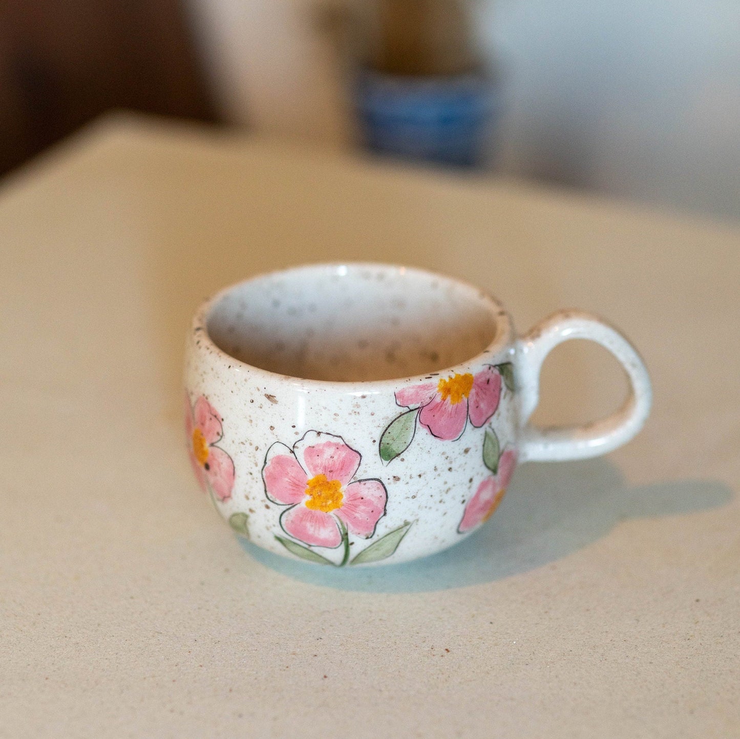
- How much distance separates the camera from pixel [149, 543]? Reply in plain English.
- Pixel [149, 543] lies at roughly 383 mm from the camera.
- If I'm looking through this camera, how far away is the ceramic mug located at [374, 408]? Reply in plain English.
- Along the camera's viewing axis, the ceramic mug located at [374, 408] is 333 mm out.
- Find out if the mug handle is farther than 900 mm from the camera
- no
- Relative to the mug rim located at [366, 383], how far back does pixel [175, 422] sit? Reply in plain English.
- The difference in camera distance, pixel [175, 422] minus the mug rim located at [366, 383], is 106 mm.
- Distance between the ceramic mug located at [374, 408] and the mug rim located at [366, 383] please
Reply in plain English.
- The direct distance between the ceramic mug located at [374, 408] and the mug rim located at [366, 383] works out to 6 mm.
- Camera distance of pixel [4, 404]? Reply in plain English.
- Measured from the camera, pixel [4, 404] is 446 mm away.
